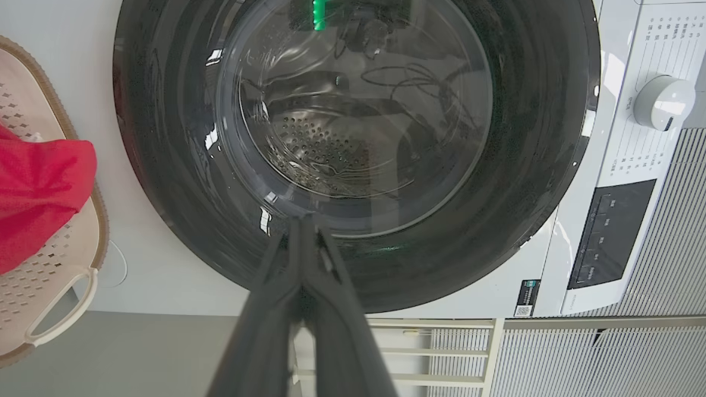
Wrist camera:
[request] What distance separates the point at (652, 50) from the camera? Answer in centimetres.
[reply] Around 36.6 cm.
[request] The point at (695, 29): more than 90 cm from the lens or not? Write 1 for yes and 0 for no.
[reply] 0
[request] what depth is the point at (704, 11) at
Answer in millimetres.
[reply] Around 349 mm.
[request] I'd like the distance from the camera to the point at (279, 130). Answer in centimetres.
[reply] The camera is 41.1 cm from the point at (279, 130).
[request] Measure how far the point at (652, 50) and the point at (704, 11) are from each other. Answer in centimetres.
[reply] About 5.3 cm, straight-line.
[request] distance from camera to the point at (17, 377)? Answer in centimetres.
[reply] 45.3 cm.
